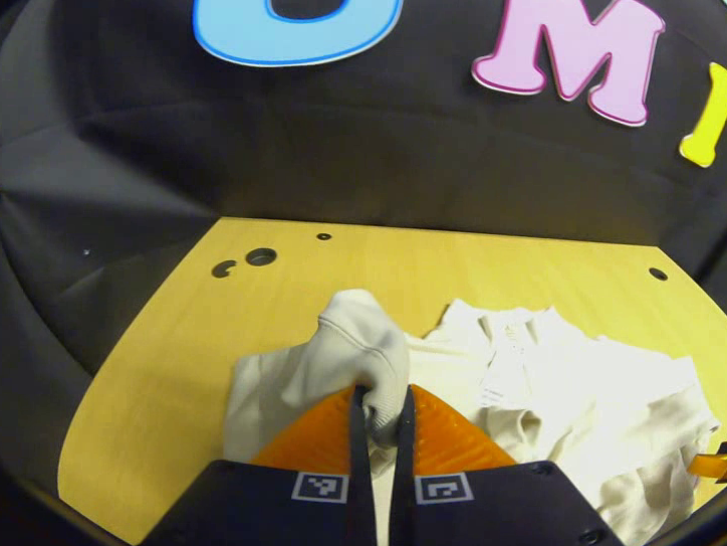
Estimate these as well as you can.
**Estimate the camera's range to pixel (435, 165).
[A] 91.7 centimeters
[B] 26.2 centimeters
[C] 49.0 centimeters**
C

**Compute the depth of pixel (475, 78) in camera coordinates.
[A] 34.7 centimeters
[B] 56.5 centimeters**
A

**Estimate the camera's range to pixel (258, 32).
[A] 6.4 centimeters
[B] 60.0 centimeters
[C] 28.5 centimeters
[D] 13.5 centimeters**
C

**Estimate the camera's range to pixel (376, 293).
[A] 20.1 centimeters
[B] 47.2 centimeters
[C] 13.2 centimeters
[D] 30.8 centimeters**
B

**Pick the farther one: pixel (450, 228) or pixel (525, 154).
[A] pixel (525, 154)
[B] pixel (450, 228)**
B

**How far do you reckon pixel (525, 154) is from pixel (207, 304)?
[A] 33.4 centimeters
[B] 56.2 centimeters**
B

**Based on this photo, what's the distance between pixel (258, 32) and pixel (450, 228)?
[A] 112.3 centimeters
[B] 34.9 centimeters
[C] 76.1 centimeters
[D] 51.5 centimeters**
D

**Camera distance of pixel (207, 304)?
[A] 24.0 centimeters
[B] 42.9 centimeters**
B

